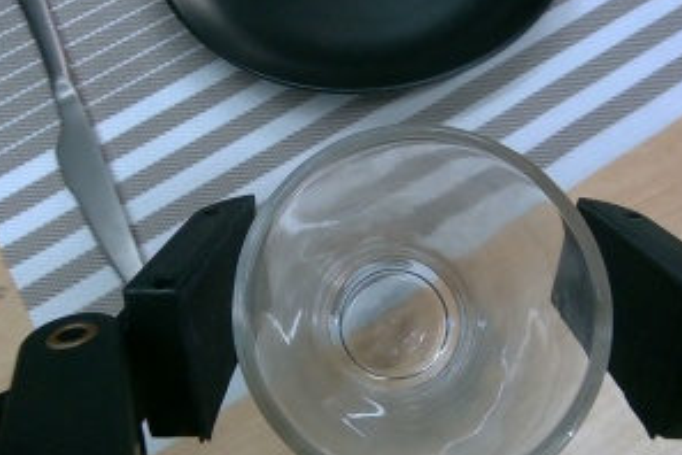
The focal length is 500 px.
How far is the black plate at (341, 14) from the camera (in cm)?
23.0
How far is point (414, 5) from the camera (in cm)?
25.0
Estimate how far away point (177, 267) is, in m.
0.08
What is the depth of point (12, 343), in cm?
21.8
